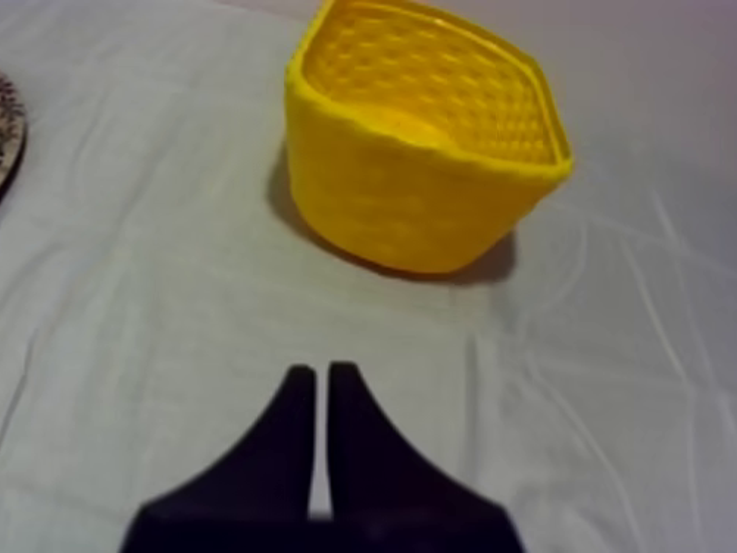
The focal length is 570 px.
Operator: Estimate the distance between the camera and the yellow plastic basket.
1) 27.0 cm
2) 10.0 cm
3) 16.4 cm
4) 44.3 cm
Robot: 4) 44.3 cm
